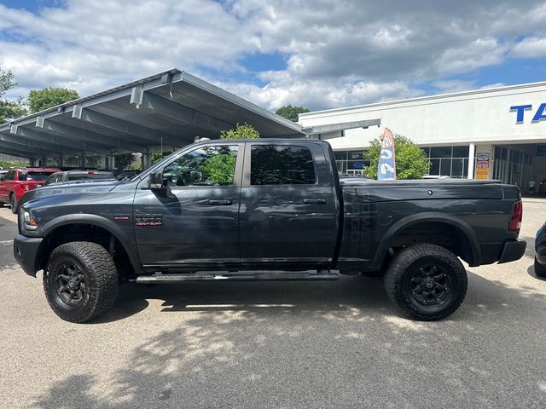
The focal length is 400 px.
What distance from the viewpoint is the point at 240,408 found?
9.36ft

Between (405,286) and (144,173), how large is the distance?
3.21m

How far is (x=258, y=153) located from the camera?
4668 millimetres

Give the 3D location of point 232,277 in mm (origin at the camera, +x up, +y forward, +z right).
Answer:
(-801, 4418, -445)

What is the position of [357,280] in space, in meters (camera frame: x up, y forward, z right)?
(-1.17, 6.17, 1.29)

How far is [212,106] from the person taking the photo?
1805 cm

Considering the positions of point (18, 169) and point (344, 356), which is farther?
point (18, 169)

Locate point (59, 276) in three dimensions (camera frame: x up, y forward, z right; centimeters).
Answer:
(-81, 451, -240)

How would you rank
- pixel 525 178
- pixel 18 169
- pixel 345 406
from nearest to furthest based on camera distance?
pixel 345 406 < pixel 18 169 < pixel 525 178

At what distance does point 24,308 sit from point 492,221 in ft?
18.3

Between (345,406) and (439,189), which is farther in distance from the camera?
(439,189)

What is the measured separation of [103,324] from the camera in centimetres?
442

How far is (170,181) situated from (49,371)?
213 cm

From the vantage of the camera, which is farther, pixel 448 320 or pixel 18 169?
pixel 18 169

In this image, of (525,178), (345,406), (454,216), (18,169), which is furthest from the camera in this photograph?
(525,178)

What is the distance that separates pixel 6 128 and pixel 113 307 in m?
30.2

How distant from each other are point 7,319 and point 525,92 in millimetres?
29791

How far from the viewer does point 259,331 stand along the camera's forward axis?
13.7 ft

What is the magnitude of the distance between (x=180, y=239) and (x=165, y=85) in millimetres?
12316

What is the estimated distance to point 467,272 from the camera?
6.62 m

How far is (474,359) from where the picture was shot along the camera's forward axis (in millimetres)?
3605

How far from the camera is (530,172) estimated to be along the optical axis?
41.0 metres

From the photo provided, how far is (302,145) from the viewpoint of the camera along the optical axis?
4727 millimetres
